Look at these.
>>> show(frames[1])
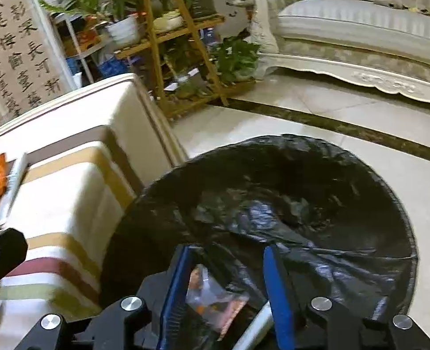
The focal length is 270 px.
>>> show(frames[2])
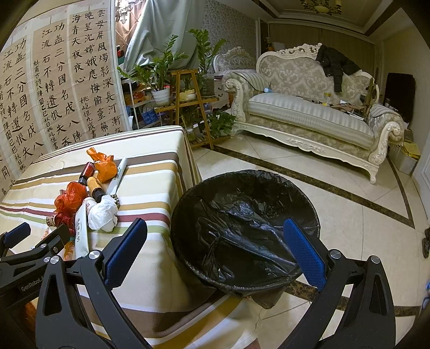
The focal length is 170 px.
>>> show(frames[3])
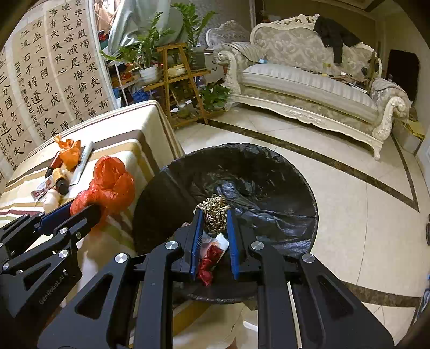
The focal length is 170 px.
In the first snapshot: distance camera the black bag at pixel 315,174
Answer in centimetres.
28.8 cm.
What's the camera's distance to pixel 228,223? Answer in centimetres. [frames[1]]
31.4 cm.
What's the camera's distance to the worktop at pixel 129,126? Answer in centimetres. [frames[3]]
28.0 cm.
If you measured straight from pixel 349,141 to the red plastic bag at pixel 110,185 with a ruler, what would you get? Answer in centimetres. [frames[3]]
169.0 cm.
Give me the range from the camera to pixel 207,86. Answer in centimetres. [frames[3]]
142.5 cm.
